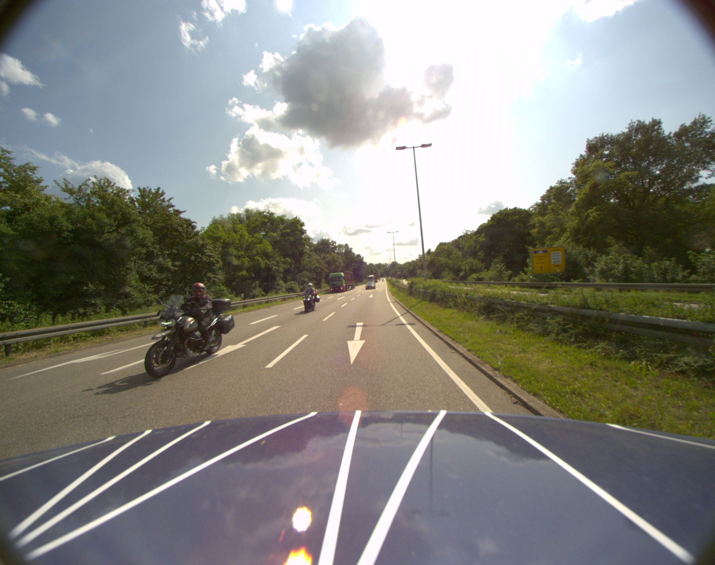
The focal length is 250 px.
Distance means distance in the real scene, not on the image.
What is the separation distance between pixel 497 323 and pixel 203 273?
68.3 feet

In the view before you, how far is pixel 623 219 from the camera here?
2700 cm

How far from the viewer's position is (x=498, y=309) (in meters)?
7.43

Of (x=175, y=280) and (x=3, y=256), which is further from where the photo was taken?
(x=175, y=280)

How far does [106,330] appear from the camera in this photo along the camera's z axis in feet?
29.0

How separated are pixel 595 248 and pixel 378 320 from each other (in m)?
25.7

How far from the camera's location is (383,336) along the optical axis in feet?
25.2

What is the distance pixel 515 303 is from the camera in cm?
667

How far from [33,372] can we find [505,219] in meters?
68.2

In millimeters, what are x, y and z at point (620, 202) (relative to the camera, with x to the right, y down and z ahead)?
(27822, -8825, 26679)

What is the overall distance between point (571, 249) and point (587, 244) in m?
3.66

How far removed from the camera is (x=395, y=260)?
46.1 m

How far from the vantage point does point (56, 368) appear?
6.25 metres

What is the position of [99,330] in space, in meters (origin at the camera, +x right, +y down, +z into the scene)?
(-8.93, 1.57, 8.64)

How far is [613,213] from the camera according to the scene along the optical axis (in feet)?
77.9

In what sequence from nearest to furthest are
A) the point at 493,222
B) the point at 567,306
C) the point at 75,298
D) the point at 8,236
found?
the point at 567,306
the point at 8,236
the point at 75,298
the point at 493,222

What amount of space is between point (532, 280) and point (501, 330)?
19.2 metres

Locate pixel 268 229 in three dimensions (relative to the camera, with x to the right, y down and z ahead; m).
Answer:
(-14.07, -8.67, 39.06)

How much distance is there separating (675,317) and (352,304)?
16.1 meters

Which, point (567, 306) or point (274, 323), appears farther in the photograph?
point (274, 323)

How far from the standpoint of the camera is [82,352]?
7.72m

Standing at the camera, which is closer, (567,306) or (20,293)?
(567,306)

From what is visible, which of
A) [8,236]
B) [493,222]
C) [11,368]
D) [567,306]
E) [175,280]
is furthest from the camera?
[493,222]
